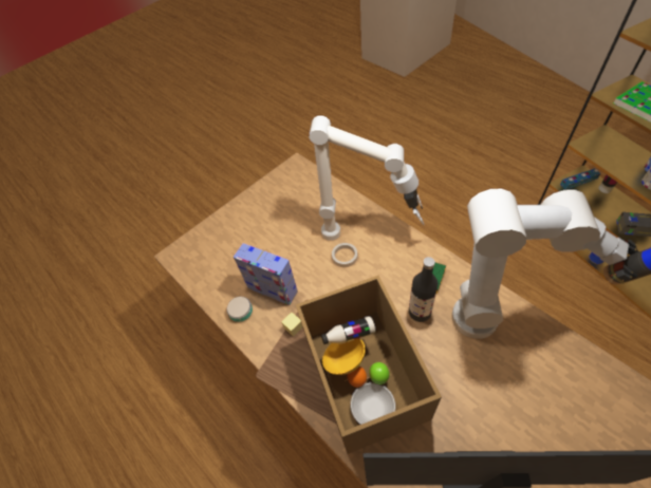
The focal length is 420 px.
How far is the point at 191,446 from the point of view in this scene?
1.861 metres

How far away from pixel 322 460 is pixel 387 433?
773mm

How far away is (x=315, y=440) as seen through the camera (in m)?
1.828

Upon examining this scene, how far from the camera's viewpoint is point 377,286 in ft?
4.169

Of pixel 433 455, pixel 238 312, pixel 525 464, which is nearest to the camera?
pixel 433 455

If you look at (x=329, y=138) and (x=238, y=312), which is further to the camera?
(x=238, y=312)

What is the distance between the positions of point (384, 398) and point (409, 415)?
0.182 m

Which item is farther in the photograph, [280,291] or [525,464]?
[280,291]

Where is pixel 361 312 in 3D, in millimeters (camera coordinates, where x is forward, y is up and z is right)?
(1381, -222, 118)

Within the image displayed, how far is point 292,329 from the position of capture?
1.366 meters

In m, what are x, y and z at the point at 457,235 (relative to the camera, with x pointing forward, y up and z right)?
(2.400, 0.050, 0.740)

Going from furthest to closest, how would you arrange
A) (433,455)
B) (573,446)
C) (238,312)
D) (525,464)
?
(238,312) → (573,446) → (525,464) → (433,455)

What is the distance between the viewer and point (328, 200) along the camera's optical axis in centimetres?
145.8

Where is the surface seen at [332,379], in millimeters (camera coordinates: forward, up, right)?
(1300, -418, 20)

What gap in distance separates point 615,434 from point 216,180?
247.3cm

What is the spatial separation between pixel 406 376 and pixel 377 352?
0.113 m

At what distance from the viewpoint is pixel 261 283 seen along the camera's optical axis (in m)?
1.435

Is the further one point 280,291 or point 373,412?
point 280,291

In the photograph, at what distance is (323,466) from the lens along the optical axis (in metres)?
1.766

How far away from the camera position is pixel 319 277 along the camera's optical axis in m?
1.530

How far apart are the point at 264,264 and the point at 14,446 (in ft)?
5.354

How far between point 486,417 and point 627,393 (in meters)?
0.403

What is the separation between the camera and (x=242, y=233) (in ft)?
5.527
